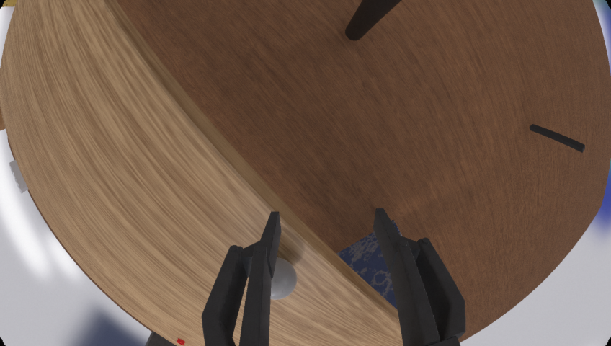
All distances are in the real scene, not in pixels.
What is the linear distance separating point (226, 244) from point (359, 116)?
99.2 centimetres

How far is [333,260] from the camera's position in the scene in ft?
0.724

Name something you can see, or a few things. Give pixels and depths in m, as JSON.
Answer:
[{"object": "ball", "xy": [283, 280], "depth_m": 0.174}]

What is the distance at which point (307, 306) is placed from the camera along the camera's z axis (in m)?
0.243

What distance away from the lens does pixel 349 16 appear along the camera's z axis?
33.68 inches

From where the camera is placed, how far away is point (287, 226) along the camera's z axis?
191 mm

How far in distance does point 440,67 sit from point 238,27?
1.095m

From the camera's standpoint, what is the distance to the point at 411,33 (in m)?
0.862

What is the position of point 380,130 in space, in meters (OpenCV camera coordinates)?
(0.394, -0.226, 1.078)

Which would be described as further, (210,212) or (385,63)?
(385,63)

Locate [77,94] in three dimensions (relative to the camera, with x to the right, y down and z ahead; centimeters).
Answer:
(-27.4, -9.5, 14.1)

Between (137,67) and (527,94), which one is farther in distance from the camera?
(527,94)

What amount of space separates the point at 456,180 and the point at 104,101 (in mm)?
1580

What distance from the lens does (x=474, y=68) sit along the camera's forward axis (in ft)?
2.923

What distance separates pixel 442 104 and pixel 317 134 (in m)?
0.734

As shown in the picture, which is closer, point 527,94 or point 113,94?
point 113,94

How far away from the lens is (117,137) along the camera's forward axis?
0.162 metres

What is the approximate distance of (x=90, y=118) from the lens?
0.503 feet
